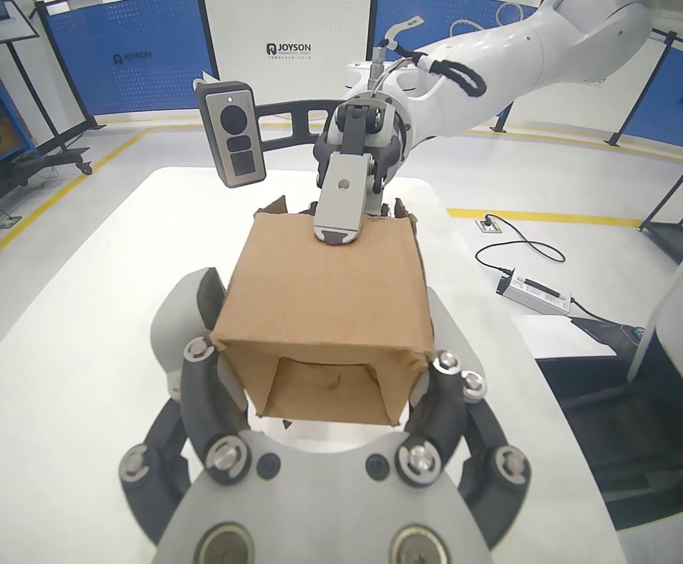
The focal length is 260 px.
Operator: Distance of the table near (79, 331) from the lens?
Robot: 10.5 inches
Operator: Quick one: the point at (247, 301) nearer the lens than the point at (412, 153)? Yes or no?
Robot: yes
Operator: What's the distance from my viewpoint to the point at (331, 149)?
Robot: 5.7 inches
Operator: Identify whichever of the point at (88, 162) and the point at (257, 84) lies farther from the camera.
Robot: the point at (257, 84)
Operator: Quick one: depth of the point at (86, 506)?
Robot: 6.6 inches
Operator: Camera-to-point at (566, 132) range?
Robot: 107.4 inches
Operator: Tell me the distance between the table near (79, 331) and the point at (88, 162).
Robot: 95.7 inches
